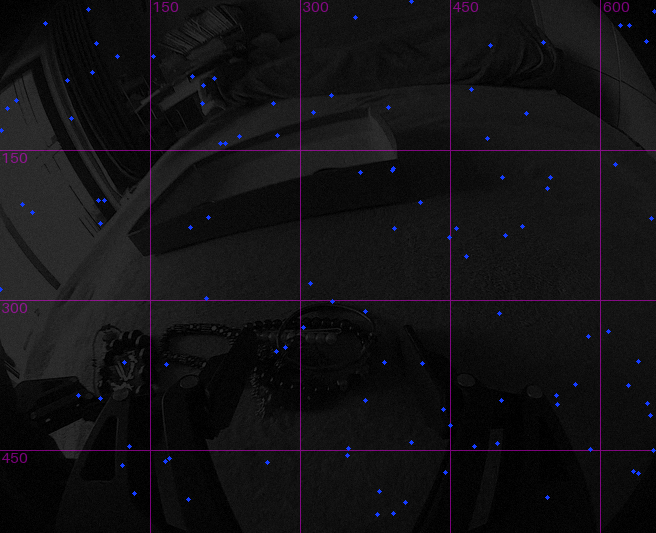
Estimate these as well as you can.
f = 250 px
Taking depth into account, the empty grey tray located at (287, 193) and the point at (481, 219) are 14.3 cm apart.
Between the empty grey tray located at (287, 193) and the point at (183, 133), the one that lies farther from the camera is the point at (183, 133).
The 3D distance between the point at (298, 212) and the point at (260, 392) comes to 13.5 cm.
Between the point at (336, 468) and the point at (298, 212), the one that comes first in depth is the point at (336, 468).
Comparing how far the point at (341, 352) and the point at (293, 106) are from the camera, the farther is the point at (293, 106).
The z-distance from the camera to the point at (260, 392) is 11.2 cm.
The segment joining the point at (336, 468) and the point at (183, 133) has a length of 225.2 cm.
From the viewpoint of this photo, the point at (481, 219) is 15.0 cm away.
